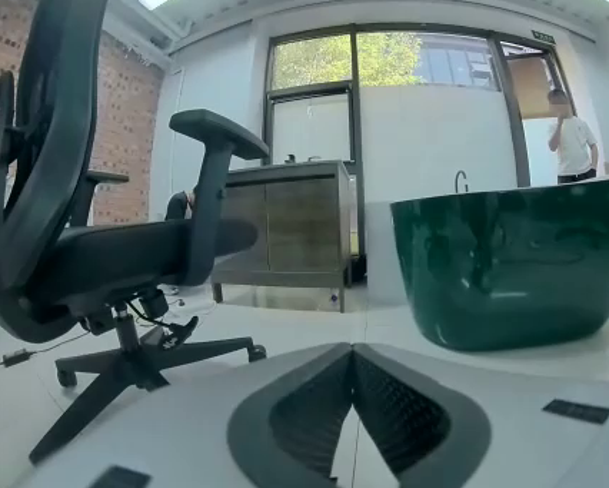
greater camera distance (the spot at (362, 289), the spot at (549, 265)): The spot at (362, 289)
the spot at (378, 50)/the spot at (233, 308) farther from lens: The spot at (378, 50)
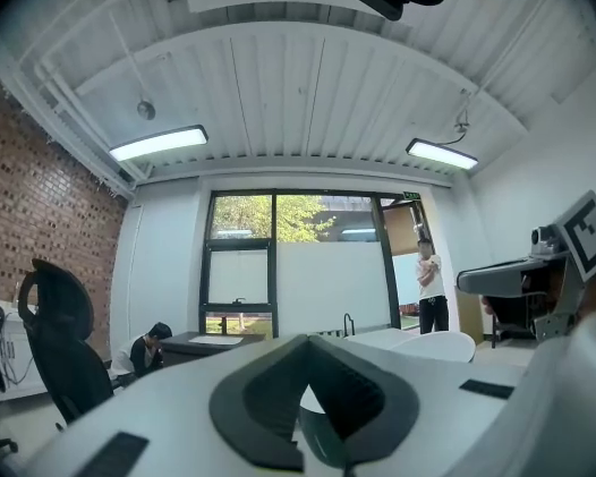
greater camera distance (the spot at (406, 246), the spot at (265, 288)): The spot at (406, 246)
the spot at (238, 122)/the spot at (358, 145) farther from lens: The spot at (358, 145)
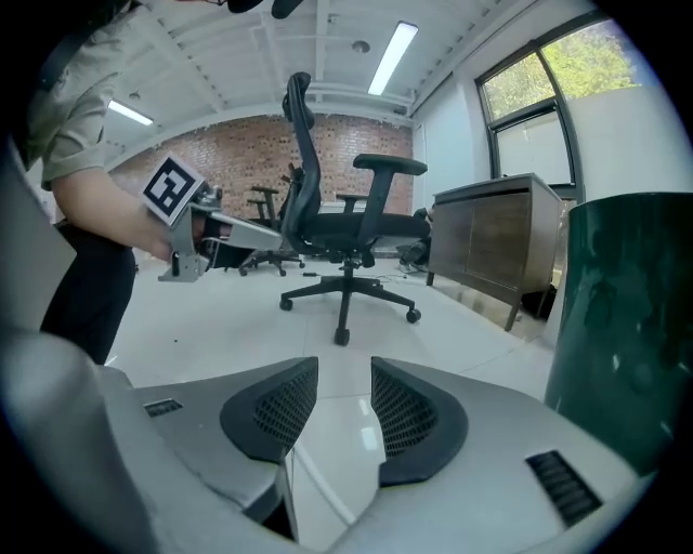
greater camera distance (the spot at (251, 161), the spot at (457, 236)): The spot at (251, 161)
the spot at (461, 332)/the spot at (234, 167) farther from lens: The spot at (234, 167)
